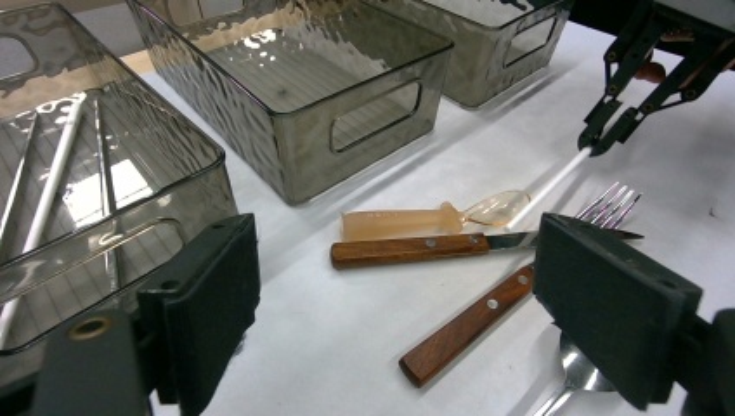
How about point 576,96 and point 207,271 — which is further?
point 576,96

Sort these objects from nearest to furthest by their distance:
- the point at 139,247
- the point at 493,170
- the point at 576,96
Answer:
the point at 139,247
the point at 493,170
the point at 576,96

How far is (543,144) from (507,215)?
98 mm

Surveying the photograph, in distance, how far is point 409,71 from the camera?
0.254 meters

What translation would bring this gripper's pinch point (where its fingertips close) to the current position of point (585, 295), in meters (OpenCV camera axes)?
(0.037, 0.011, -0.034)

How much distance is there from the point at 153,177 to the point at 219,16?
0.221 m

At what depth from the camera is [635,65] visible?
253mm

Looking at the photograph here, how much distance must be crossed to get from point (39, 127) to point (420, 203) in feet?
1.050

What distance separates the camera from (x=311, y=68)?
388mm

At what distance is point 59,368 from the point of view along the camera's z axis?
52 mm

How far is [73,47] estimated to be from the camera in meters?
0.318

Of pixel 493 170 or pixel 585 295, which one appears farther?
pixel 493 170

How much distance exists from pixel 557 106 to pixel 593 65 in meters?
0.114

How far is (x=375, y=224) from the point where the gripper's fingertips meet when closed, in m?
0.125

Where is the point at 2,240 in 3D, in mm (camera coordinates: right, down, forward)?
(-227, 20, 233)

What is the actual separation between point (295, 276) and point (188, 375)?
0.526 ft

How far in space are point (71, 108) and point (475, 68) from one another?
35.2cm

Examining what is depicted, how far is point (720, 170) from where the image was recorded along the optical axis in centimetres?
30.6

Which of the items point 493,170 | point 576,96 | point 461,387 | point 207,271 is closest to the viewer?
point 207,271

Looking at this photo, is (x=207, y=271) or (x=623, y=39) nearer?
(x=207, y=271)

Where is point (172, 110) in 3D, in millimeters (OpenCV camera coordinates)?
(-107, -54, 205)

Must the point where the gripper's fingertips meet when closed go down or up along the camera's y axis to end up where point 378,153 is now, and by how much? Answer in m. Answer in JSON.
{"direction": "up", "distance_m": 0.050}

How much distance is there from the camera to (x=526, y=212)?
26.7 centimetres

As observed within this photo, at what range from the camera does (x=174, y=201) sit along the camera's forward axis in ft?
0.561

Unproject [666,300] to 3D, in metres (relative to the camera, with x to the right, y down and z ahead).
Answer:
(0.050, 0.015, 0.062)

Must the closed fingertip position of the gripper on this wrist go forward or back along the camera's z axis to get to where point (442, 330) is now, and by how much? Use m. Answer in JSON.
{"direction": "forward", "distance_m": 0.083}

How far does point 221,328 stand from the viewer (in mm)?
75
